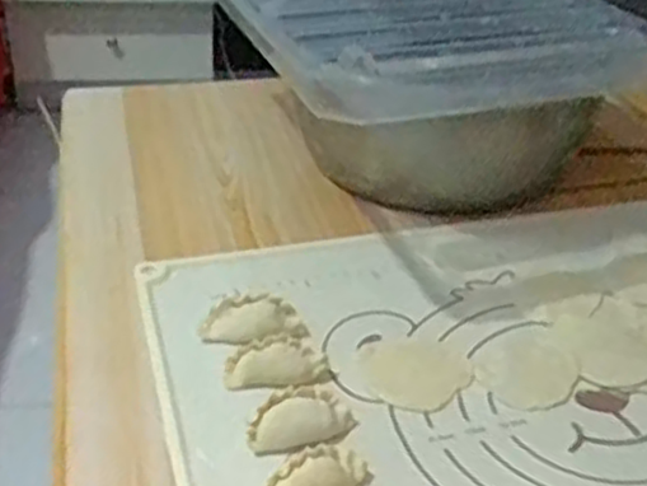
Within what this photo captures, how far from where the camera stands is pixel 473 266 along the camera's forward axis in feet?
2.076

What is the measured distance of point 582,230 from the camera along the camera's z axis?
67.0 centimetres

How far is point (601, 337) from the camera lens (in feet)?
1.816

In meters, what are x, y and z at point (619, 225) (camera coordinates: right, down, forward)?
(0.223, -0.013, 0.683)

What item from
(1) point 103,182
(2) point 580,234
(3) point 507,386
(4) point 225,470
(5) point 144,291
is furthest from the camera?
(1) point 103,182

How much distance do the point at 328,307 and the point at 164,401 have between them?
139 mm

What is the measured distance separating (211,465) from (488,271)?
0.829ft

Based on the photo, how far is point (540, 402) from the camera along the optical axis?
51.2 cm

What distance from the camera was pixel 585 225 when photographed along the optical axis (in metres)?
0.675

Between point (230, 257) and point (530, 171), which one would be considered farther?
point (530, 171)

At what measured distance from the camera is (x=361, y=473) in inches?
18.07

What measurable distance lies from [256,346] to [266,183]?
218mm

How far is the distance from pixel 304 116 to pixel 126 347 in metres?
0.352

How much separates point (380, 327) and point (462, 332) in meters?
0.052

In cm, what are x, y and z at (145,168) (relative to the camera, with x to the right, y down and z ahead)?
(-14.9, -6.2, 76.1)

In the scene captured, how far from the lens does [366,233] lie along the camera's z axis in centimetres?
68.0

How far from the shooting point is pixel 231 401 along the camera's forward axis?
0.509 m

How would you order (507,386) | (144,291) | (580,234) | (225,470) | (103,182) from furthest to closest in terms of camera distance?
(103,182) → (580,234) → (144,291) → (507,386) → (225,470)

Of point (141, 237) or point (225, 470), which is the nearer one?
point (225, 470)

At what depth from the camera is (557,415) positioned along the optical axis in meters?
0.507

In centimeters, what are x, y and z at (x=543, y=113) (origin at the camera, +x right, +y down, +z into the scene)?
(14.8, -8.7, 60.9)

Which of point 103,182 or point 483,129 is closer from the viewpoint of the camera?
point 483,129

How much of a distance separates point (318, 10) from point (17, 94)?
1359 mm
